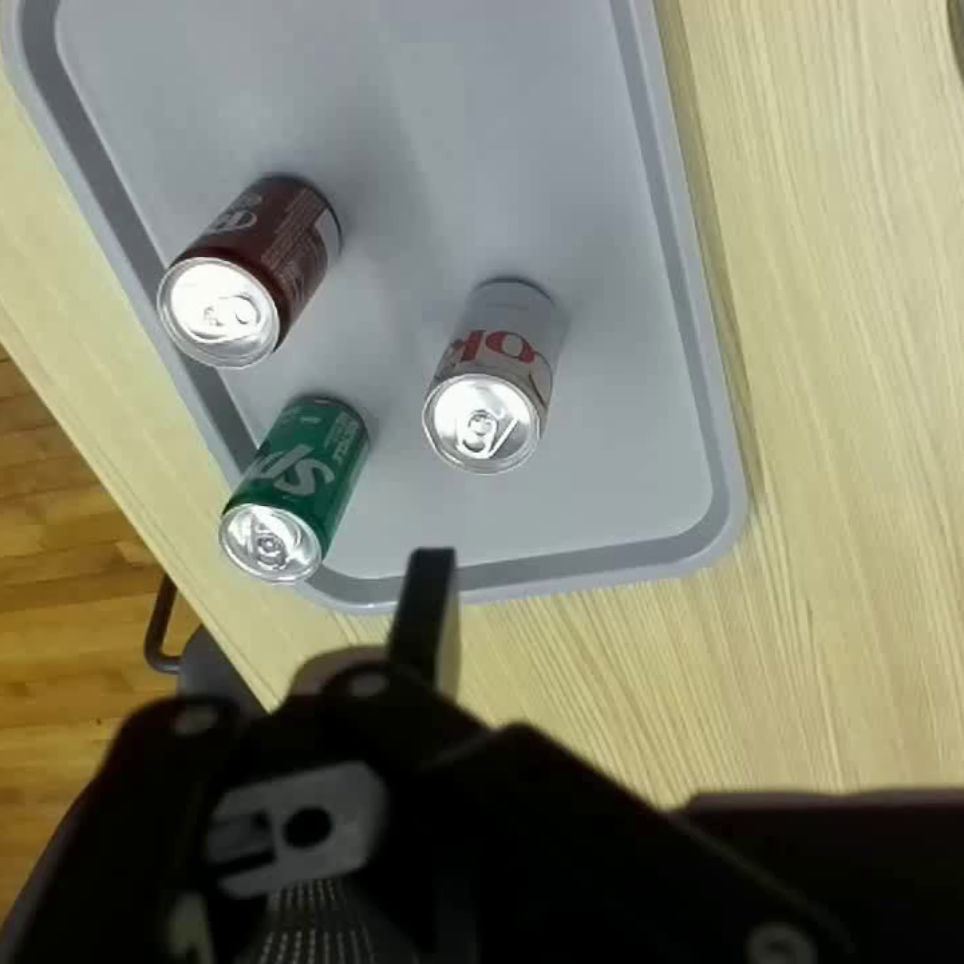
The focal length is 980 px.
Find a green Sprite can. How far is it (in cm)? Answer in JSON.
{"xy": [281, 517], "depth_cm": 49.2}
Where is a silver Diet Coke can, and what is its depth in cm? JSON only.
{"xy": [490, 392], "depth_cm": 43.8}
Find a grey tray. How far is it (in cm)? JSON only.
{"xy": [466, 111], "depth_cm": 47.1}
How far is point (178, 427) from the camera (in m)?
0.60
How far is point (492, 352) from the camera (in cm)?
44.8
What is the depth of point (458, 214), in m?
0.50
